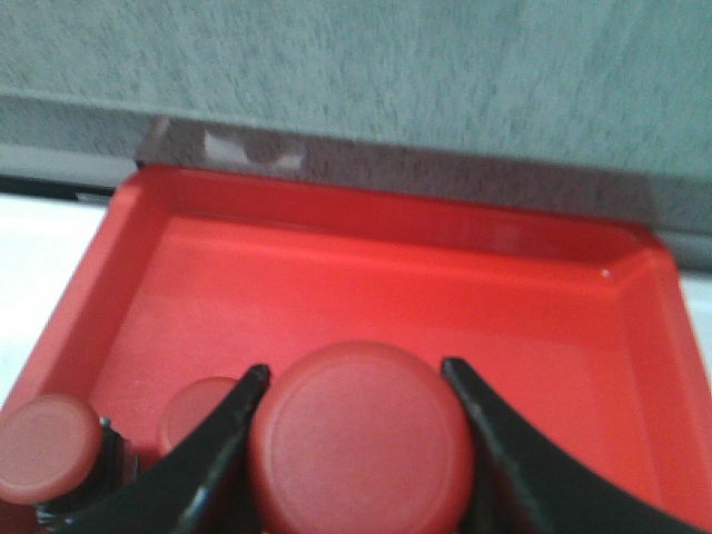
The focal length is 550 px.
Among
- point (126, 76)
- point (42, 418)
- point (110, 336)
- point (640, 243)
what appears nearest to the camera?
point (42, 418)

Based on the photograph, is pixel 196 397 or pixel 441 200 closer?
pixel 196 397

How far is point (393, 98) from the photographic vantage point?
262mm

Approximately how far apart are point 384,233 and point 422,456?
0.262 meters

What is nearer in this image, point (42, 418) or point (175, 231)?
point (42, 418)

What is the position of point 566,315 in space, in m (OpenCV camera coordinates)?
(0.128, 0.036, 0.329)

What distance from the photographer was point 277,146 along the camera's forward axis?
0.955ft

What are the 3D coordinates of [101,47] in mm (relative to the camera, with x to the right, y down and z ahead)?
(-118, -98, 261)

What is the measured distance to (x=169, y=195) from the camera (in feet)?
1.124

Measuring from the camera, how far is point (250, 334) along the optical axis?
1.001ft

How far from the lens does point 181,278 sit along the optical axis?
12.81 inches

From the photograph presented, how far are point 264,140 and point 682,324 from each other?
0.800 ft

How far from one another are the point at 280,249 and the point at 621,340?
20.9 cm

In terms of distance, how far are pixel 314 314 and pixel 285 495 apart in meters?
0.234

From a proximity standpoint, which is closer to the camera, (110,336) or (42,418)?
(42,418)

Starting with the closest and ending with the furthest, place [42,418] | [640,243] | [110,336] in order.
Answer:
[42,418] → [110,336] → [640,243]

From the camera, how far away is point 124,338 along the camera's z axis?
29.8 centimetres

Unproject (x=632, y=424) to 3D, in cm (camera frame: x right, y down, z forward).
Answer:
(14.7, 8.9, 29.1)

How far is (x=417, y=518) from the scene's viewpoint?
3.22 inches

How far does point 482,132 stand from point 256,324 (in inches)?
6.26

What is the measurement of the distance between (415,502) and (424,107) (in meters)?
0.212

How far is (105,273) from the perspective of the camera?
0.978 ft

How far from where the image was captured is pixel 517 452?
0.079 meters
